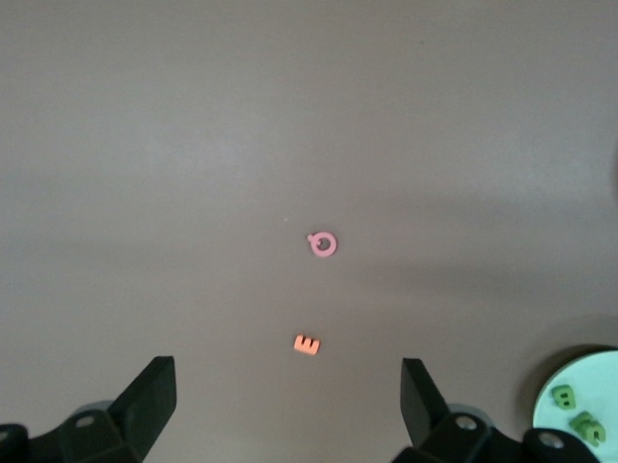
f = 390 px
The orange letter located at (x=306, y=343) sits 52.5 centimeters from the camera.
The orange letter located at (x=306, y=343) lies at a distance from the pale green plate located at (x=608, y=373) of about 40.5 centimeters.
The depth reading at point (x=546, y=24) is 45.3 centimeters.
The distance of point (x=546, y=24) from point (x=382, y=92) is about 20.6 centimeters.
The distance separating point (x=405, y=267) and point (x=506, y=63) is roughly 28.0 centimeters.
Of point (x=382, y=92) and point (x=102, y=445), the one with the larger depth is point (x=382, y=92).
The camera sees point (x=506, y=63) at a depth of 46.3 centimeters.
